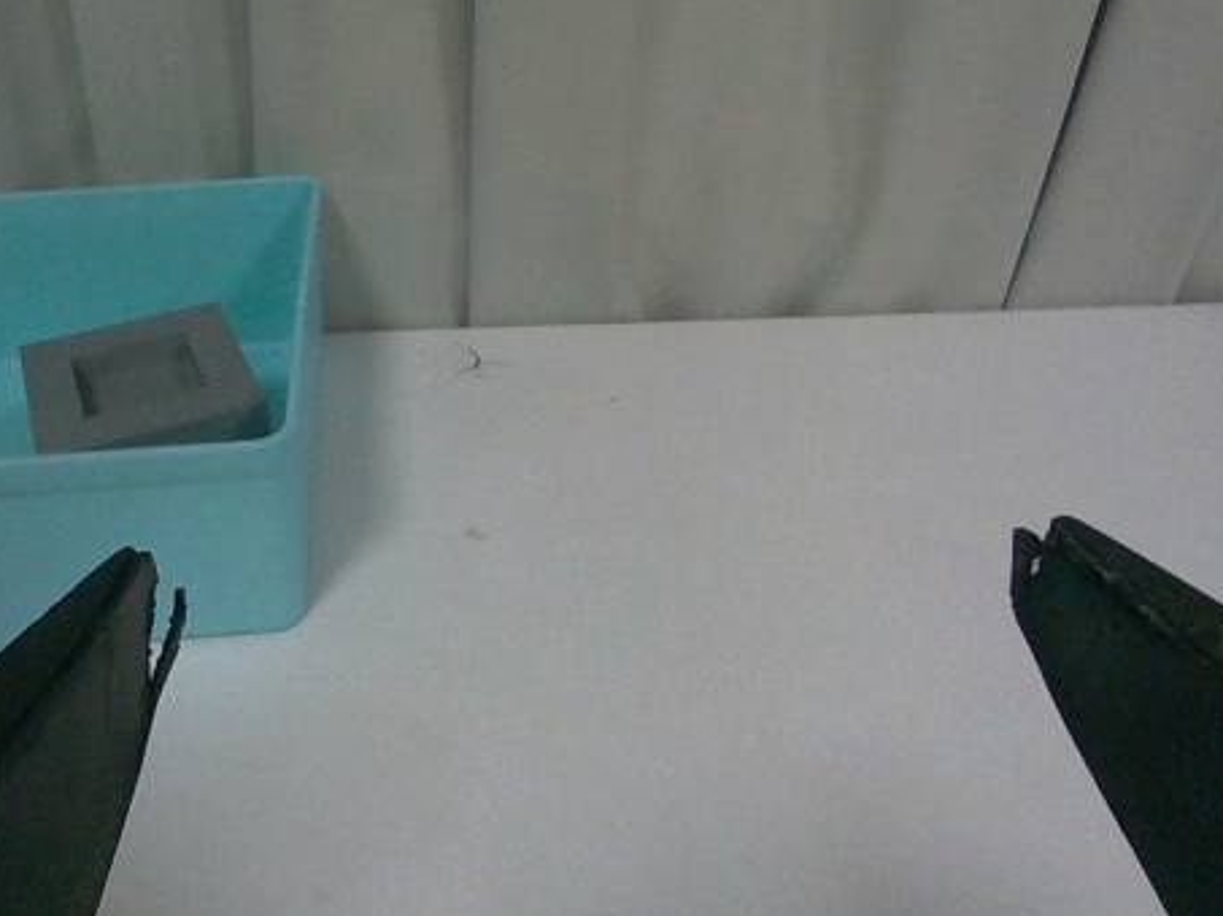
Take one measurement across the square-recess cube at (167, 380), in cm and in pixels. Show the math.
Actual size ≈ 8.9 cm
Edge pixels: (31, 404), (249, 367)
Size in the image = √((249 - 31)² + (404 - 367)²) = 221 px
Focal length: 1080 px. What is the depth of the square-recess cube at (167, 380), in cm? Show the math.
Distance from the camera = focal length × actual size / size in the image = 1080 × 8.9 / 221 = 43.5 cm
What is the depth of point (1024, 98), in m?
0.55
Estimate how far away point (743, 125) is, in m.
0.57
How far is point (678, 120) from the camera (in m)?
0.56
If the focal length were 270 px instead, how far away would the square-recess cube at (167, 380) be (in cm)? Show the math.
Distance from the camera = focal length × actual size / size in the image = 270 × 8.9 / 221 = 10.9 cm
